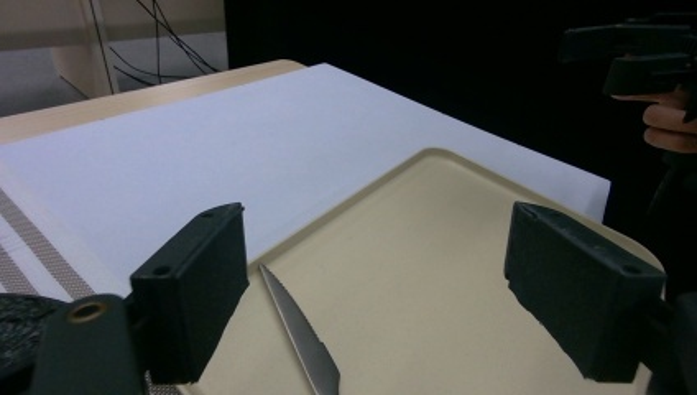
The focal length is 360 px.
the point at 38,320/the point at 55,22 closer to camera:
point at 38,320
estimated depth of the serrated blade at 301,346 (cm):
23.1
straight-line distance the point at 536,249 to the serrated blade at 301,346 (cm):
18.3
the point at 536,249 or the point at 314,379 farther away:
point at 314,379
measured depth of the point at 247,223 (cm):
31.7
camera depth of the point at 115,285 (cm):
24.6
